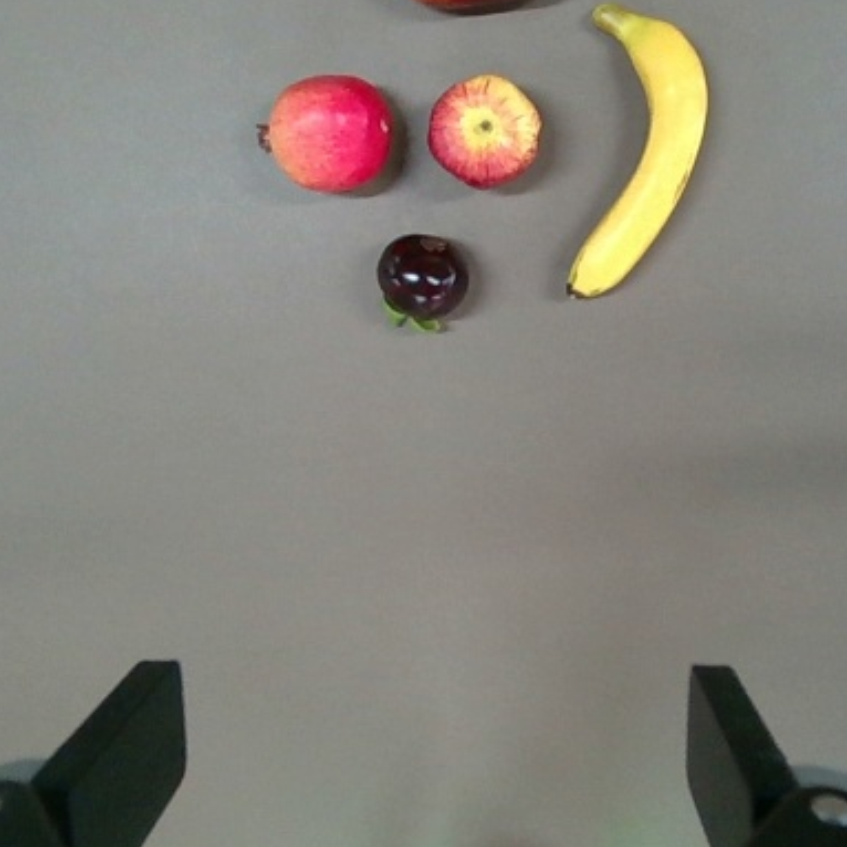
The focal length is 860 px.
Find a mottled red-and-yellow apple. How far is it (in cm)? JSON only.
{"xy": [485, 129], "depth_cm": 53.1}
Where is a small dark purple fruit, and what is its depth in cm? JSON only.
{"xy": [423, 277], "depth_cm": 56.0}
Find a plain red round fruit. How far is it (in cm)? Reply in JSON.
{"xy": [330, 136], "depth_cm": 53.0}
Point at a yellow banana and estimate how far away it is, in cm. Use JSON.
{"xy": [646, 155], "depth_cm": 55.5}
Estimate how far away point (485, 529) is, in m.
0.64
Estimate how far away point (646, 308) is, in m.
0.60
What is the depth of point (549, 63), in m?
0.58
